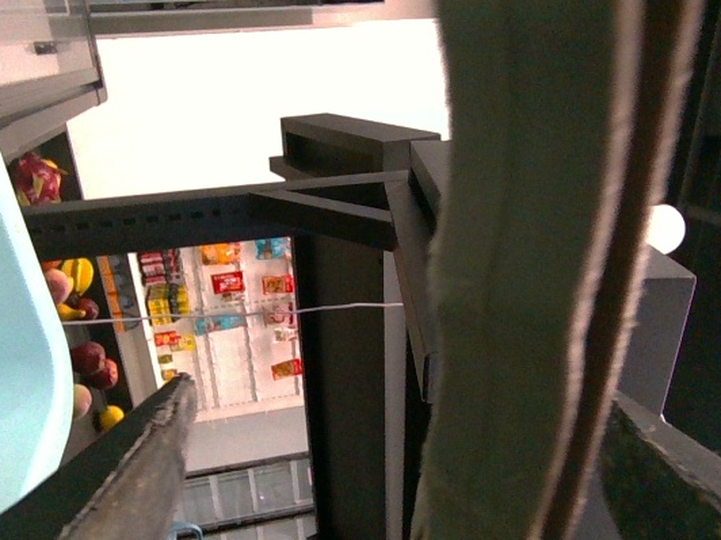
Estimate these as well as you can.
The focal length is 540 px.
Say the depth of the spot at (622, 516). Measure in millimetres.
Roughly 89 mm
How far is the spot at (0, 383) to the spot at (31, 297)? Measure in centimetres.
Roughly 4.1 cm
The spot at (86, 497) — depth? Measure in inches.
Roughly 2.7 in
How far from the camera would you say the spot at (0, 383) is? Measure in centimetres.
Roughly 21.8 cm
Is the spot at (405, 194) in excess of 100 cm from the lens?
No
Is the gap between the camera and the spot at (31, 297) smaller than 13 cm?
No
